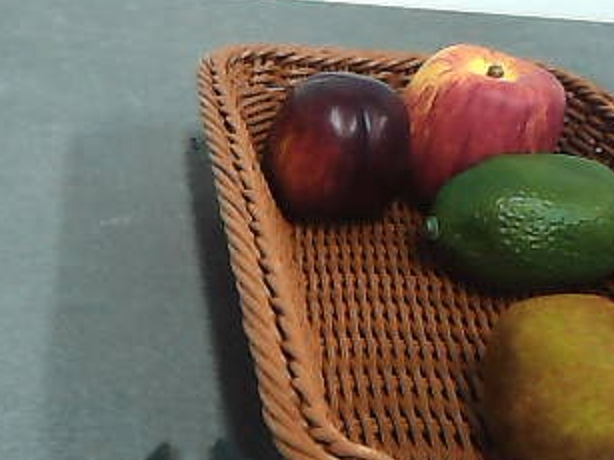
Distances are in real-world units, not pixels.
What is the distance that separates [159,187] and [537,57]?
371mm

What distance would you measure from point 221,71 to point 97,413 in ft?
0.58

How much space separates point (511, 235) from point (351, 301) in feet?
0.21

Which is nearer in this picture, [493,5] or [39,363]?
[39,363]

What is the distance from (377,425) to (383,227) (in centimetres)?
13.1

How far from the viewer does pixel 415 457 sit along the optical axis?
0.29 m

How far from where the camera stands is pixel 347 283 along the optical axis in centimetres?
36.8

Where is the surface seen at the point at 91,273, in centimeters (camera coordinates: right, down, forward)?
(-8.7, 1.7, 35.8)

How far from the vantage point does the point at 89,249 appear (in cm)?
37.3

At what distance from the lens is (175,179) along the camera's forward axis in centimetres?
43.9

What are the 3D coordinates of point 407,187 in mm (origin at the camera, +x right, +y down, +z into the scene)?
(45, -19, 423)

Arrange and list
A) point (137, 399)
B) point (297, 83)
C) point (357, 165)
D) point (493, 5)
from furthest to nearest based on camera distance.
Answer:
1. point (493, 5)
2. point (297, 83)
3. point (357, 165)
4. point (137, 399)

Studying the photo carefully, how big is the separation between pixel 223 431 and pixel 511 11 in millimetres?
576

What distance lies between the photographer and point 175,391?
307mm

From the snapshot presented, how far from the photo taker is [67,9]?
0.63m

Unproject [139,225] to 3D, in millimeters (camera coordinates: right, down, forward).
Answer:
(-74, -2, 397)

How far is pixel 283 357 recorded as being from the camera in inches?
9.28

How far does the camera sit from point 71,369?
0.31m

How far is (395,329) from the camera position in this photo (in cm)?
34.6

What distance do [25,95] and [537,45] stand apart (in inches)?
15.86

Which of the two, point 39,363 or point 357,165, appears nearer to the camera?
point 39,363

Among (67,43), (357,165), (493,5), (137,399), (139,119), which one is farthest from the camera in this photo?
(493,5)

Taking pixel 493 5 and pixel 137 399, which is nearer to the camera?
pixel 137 399
